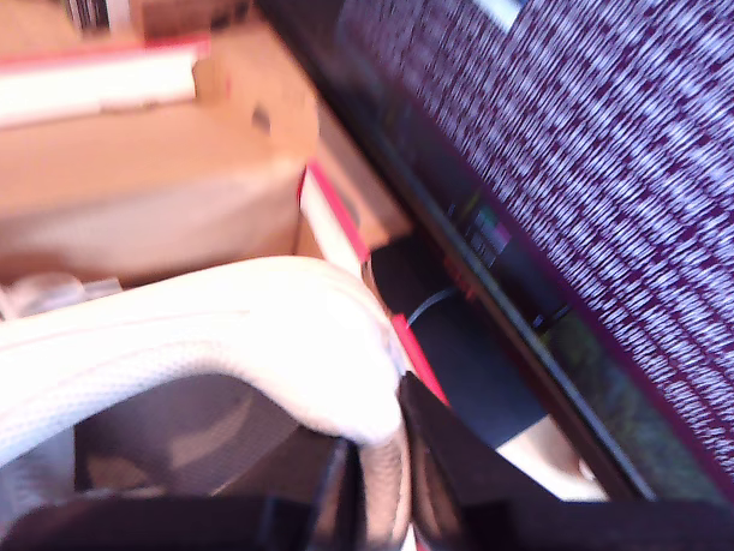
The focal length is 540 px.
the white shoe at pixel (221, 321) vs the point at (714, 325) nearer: the white shoe at pixel (221, 321)
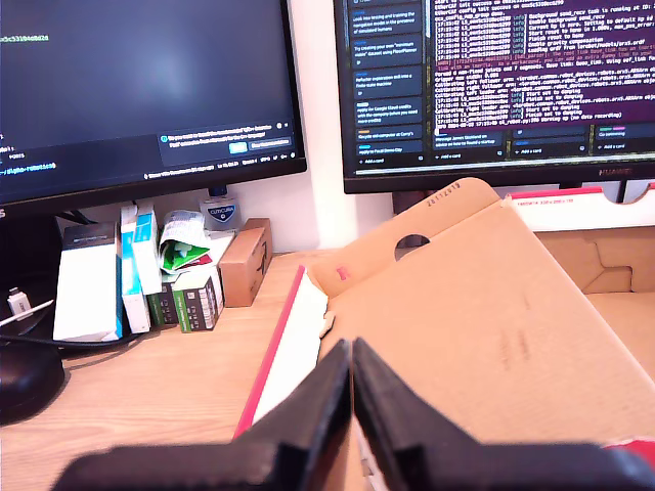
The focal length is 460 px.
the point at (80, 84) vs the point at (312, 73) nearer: the point at (80, 84)
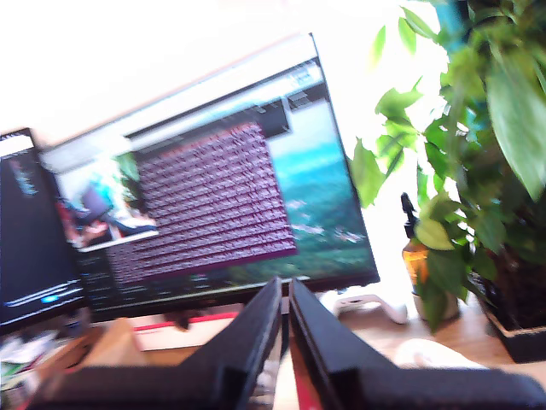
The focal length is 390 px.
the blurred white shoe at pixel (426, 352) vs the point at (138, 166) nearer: the blurred white shoe at pixel (426, 352)
